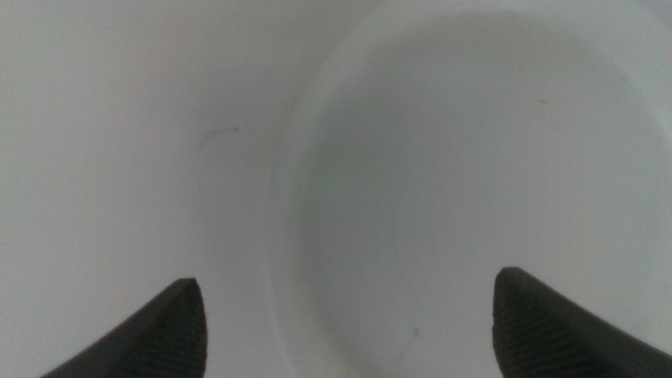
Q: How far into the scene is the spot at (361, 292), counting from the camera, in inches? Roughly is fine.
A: The camera is 7 in from the spot at (361, 292).
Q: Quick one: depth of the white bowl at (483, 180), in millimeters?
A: 187 mm or so.
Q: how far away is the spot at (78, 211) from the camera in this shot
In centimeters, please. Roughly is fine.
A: About 16 cm from the camera.
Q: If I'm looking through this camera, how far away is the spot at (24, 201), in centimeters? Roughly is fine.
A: Looks like 16 cm.
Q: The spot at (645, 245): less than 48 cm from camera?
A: Yes
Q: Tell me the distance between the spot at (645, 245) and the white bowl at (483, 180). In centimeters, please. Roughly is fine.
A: About 8 cm apart.
